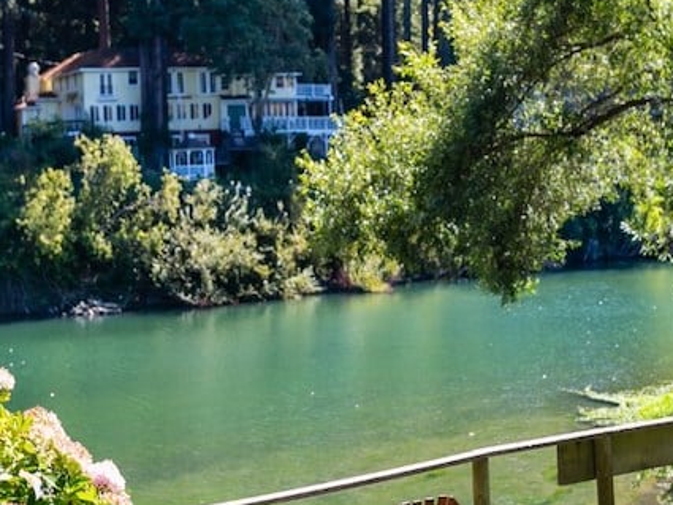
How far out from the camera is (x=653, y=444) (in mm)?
10138

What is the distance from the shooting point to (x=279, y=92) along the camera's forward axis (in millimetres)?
59475

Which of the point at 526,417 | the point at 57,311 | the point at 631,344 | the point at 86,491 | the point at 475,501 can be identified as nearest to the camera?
the point at 86,491

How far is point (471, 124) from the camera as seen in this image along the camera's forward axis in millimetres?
16766

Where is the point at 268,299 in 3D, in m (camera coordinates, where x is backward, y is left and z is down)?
(-49.99, 2.59, 1.80)

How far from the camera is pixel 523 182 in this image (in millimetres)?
17197

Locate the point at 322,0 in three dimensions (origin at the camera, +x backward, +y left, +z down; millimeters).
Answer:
(-63040, 681, -12157)

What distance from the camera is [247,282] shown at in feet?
165

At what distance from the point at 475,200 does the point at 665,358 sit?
14682 millimetres

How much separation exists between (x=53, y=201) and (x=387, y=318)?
14.6m

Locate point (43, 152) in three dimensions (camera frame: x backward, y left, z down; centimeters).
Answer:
(-5310, 1182, -403)

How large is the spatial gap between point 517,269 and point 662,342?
16.3 metres

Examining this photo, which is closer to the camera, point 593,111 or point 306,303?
point 593,111

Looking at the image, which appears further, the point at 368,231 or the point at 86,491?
the point at 368,231

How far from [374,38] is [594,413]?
1885 inches

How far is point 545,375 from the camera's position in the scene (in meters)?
29.1

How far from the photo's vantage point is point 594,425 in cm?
2241

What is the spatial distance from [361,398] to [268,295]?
22.1 metres

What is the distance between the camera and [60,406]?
98.0 feet

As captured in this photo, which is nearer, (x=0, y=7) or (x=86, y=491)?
(x=86, y=491)

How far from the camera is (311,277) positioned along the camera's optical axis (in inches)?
2025

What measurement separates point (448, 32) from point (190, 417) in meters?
12.9

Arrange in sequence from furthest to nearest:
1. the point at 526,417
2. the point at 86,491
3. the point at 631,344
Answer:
the point at 631,344, the point at 526,417, the point at 86,491
